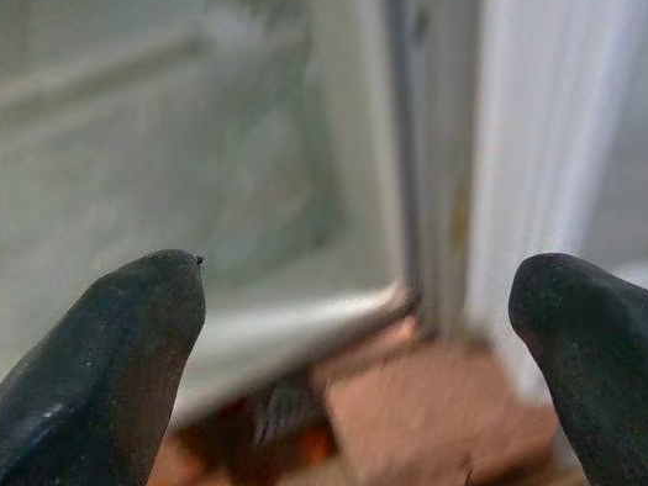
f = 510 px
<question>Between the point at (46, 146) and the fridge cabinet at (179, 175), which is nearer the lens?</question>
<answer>Pretty sure it's the point at (46, 146).</answer>
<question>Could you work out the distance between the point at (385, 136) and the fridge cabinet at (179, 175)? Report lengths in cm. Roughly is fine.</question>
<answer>Somewhere around 17 cm.</answer>
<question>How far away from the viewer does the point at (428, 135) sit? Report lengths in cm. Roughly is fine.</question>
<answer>Roughly 27 cm from the viewpoint.</answer>
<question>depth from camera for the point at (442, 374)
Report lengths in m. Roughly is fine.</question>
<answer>Close to 0.45 m.</answer>
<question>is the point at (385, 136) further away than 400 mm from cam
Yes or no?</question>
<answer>no</answer>
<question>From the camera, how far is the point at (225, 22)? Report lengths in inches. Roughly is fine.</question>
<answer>Looks like 13 in.</answer>
